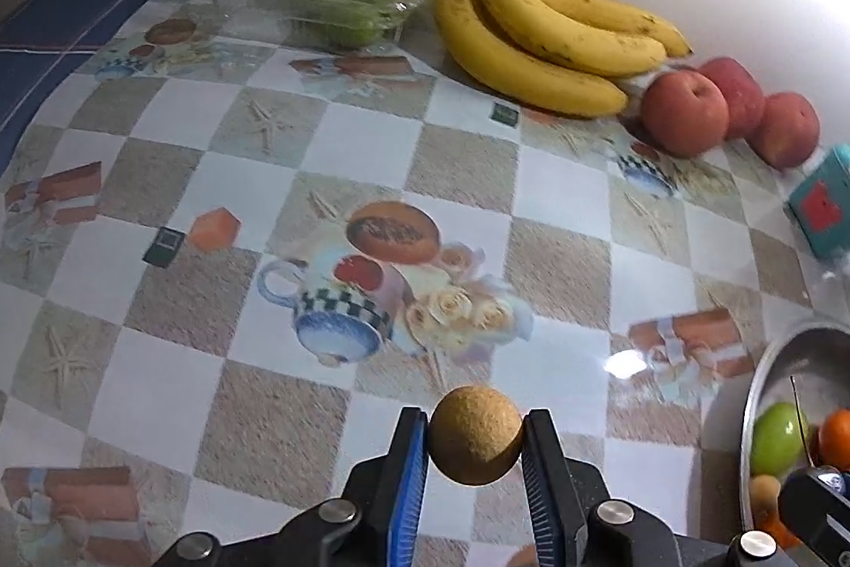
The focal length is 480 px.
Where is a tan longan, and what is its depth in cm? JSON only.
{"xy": [476, 423], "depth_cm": 10.9}
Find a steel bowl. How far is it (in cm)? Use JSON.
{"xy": [832, 367], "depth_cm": 28.9}
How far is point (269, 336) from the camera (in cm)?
22.4
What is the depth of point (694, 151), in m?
0.343
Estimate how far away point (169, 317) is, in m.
0.215
